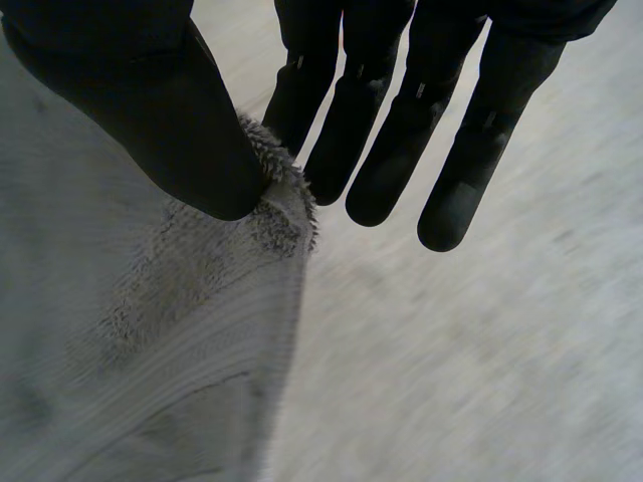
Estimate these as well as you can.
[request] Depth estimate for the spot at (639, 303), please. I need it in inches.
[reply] 12.5 in
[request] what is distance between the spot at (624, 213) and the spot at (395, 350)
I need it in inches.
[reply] 9.1 in
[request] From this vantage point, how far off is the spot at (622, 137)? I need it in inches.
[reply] 13.9 in
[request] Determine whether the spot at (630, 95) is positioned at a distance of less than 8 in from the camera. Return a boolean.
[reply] false
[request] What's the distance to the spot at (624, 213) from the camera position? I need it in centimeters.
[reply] 33.7 cm
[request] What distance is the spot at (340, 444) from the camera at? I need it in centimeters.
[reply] 29.6 cm
